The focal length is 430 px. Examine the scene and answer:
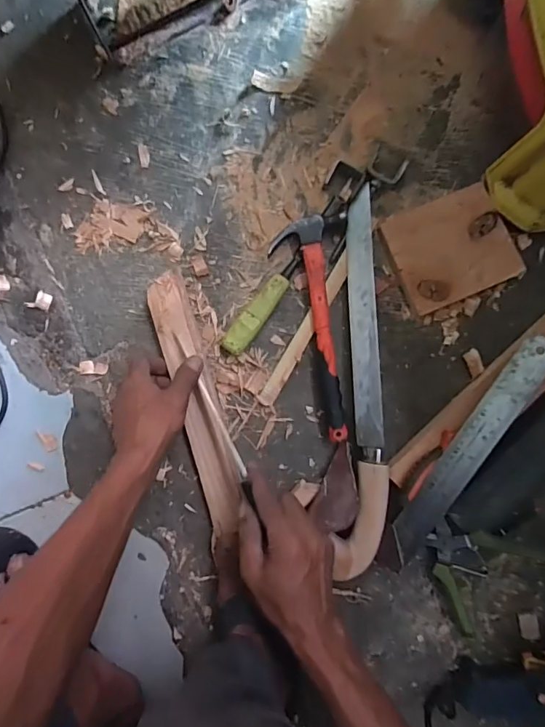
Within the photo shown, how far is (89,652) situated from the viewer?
0.515 meters

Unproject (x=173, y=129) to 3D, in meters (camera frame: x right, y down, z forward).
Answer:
(-0.124, -0.291, 0.520)

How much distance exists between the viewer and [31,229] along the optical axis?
52.2 cm

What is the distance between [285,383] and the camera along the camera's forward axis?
52.5cm

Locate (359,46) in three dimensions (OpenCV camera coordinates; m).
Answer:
(0.104, -0.387, 0.519)

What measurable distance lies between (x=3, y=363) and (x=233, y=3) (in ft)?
1.702

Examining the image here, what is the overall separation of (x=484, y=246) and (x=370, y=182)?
6.02 inches

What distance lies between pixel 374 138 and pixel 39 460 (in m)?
0.571

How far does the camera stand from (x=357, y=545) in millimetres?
497

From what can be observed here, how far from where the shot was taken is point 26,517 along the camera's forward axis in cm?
52.6

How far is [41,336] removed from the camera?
1.746 ft

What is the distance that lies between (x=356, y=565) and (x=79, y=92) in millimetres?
653

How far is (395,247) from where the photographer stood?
1.682ft

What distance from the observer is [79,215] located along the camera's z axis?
526mm

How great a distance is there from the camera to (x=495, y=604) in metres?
0.556

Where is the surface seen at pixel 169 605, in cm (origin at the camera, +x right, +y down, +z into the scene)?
(-12.9, 29.9, 54.4)

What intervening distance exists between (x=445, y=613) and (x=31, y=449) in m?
0.547

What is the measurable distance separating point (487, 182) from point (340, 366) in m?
0.275
